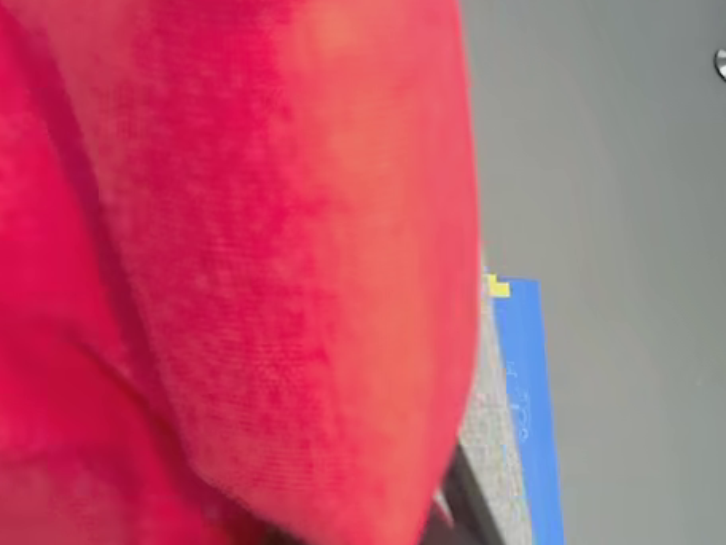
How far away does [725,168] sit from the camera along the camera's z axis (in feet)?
2.929

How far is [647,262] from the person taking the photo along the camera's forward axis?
82.0cm

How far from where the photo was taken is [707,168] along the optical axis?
0.884 m

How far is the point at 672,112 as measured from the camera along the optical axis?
0.873 metres

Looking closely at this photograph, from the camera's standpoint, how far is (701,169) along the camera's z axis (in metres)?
0.879

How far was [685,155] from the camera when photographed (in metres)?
0.872

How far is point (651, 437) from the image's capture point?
0.778 m

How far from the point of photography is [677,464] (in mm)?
782

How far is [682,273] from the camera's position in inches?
33.01
